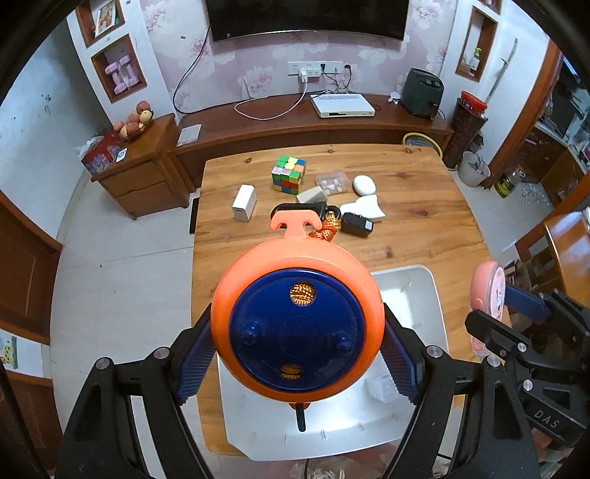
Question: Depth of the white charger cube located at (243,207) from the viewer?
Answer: 396 millimetres.

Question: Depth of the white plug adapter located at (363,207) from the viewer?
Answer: 419 millimetres.

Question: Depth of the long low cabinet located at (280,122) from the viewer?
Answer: 1049 millimetres.

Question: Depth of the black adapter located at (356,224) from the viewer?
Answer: 389 millimetres.

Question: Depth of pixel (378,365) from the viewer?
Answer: 311 millimetres.

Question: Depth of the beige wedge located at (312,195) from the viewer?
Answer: 410 millimetres.

